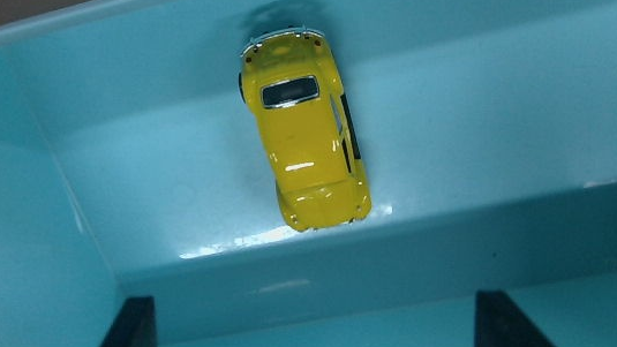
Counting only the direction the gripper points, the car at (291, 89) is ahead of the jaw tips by 3.2 inches.
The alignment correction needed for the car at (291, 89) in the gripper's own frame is 0.1 inches to the left and 2.3 inches up.
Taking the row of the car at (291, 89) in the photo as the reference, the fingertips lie below it.
